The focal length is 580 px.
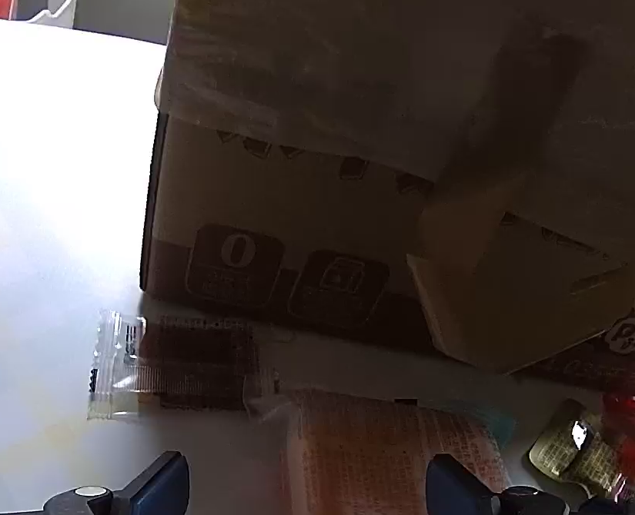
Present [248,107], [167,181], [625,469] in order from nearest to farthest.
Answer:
[248,107]
[167,181]
[625,469]

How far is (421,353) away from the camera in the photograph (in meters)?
0.27

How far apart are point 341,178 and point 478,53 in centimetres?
6.6

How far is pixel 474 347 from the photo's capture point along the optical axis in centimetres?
19.2

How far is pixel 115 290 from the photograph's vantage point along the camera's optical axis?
250mm

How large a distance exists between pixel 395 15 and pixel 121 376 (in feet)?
0.55

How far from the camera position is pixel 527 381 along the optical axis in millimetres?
287

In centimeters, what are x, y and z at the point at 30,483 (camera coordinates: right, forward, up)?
(-10.3, 17.6, -7.8)

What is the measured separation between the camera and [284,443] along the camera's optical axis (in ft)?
0.72

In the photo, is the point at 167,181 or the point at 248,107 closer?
the point at 248,107

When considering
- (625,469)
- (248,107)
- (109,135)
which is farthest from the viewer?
(109,135)

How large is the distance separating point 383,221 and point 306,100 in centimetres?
5.9

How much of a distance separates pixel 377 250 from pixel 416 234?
0.02m

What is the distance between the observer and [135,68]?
1.343 feet

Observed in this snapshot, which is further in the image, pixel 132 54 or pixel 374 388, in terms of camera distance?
pixel 132 54

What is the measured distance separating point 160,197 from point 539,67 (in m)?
0.14

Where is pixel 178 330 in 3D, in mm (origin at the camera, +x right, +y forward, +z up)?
(-60, 243, -31)

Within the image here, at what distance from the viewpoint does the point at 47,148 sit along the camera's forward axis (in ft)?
1.01

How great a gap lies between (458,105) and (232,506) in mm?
161

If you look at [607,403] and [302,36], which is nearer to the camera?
[302,36]

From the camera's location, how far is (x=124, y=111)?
1.175 feet

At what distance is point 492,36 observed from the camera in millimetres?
163

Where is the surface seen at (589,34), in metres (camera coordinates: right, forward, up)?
(0.085, 0.158, 0.073)
